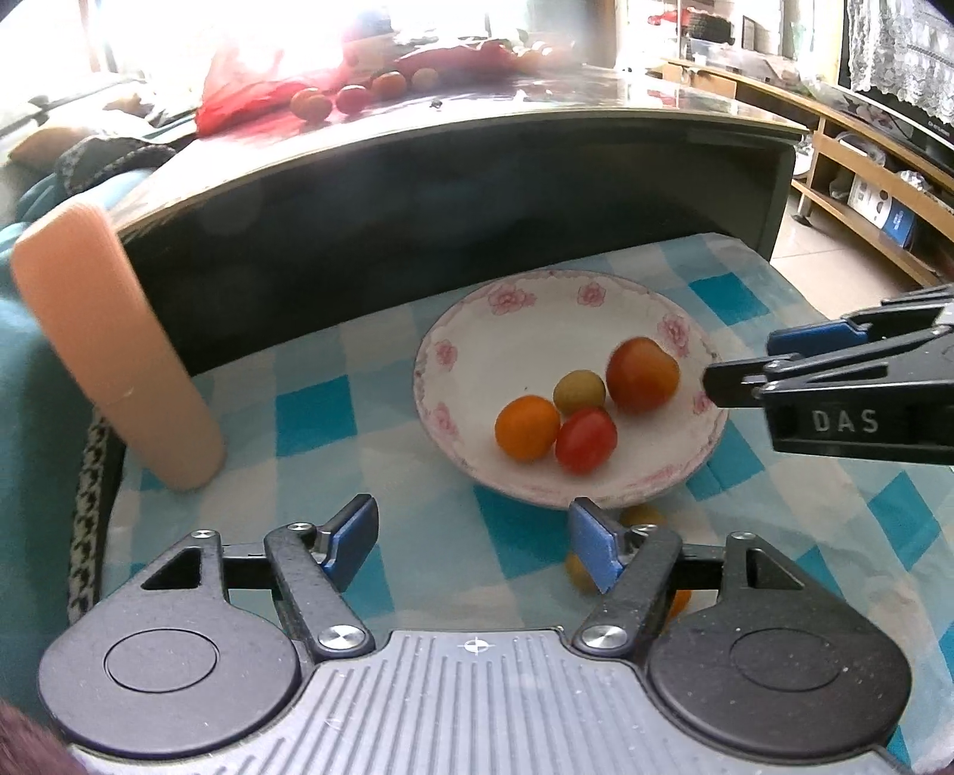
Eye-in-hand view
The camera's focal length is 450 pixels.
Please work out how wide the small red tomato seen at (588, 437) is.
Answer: ~35 millimetres.
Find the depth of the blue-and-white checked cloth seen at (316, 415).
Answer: ~282 millimetres.
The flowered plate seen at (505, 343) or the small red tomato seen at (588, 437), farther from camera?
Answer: The flowered plate.
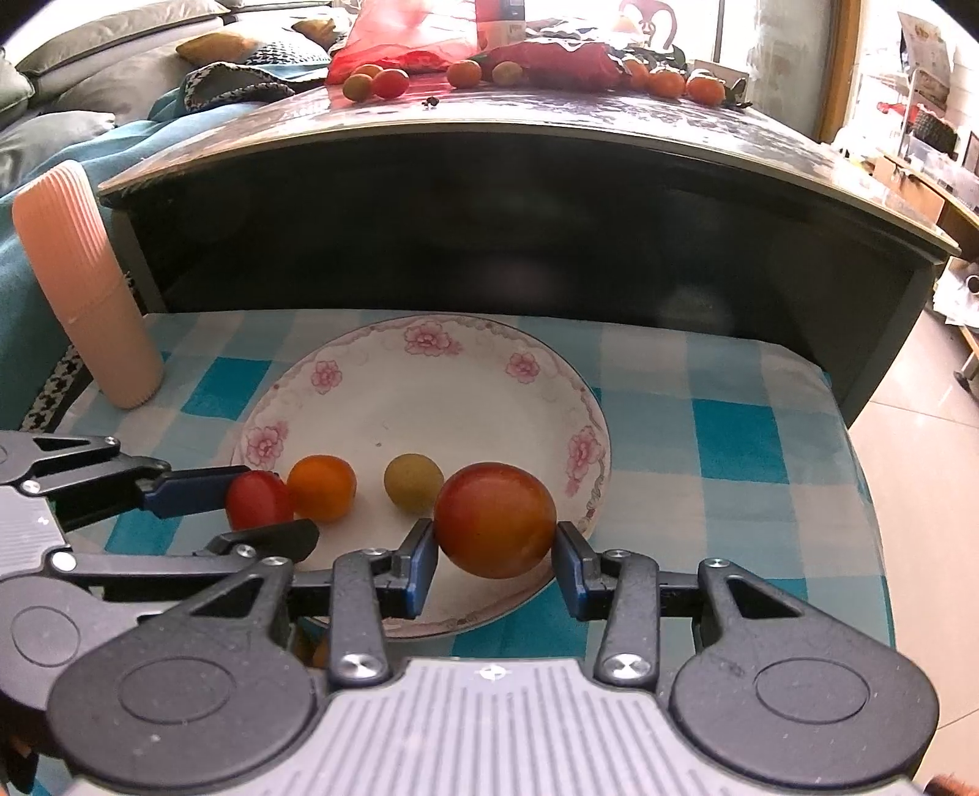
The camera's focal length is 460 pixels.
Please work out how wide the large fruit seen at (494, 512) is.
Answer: ~36 millimetres.
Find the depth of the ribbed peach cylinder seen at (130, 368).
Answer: ~251 millimetres.
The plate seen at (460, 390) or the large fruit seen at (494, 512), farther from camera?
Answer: The plate.
